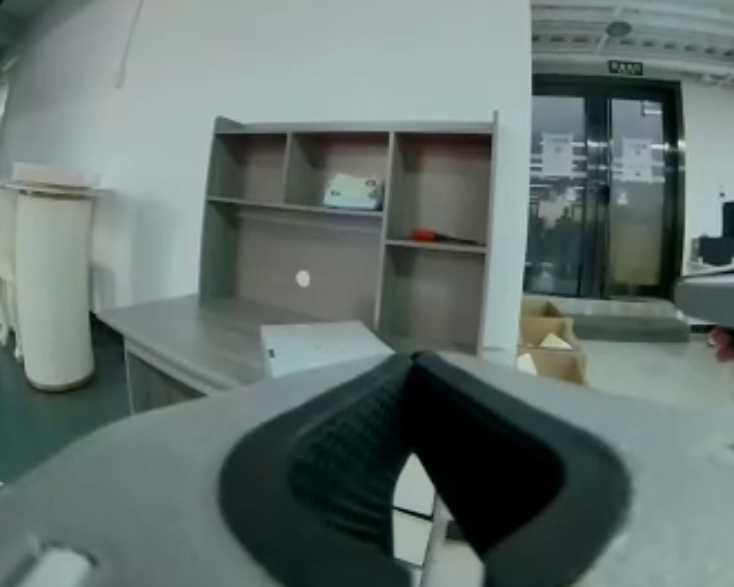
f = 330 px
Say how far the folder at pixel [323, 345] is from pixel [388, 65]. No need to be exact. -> Roughly 79 cm.
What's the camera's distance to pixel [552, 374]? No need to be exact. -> 137 cm.
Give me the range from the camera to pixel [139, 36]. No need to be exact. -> Around 126 cm.
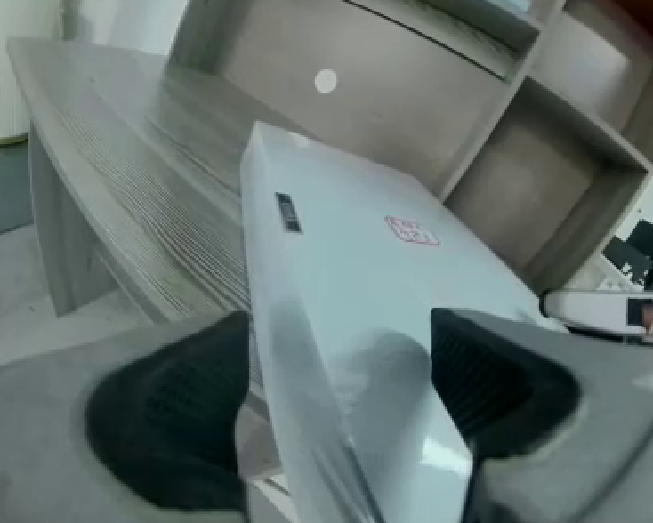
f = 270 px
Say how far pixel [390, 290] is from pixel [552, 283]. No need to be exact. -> Roughly 41 cm.
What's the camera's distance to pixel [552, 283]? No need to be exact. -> 37 cm.
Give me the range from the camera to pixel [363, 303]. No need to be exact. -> Around 13 cm.
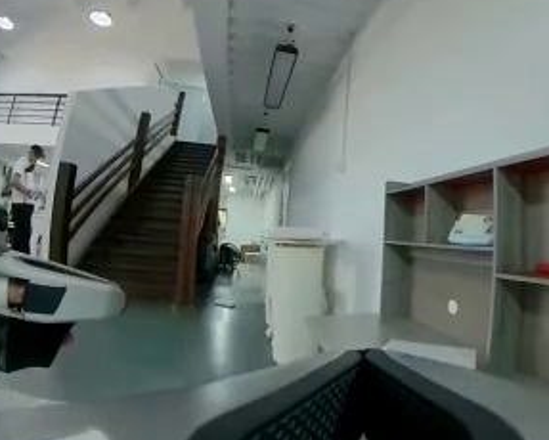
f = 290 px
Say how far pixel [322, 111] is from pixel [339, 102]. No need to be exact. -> Roughly 63 cm.
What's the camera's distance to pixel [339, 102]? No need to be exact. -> 245 cm.
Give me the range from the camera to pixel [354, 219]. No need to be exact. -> Around 187 cm.
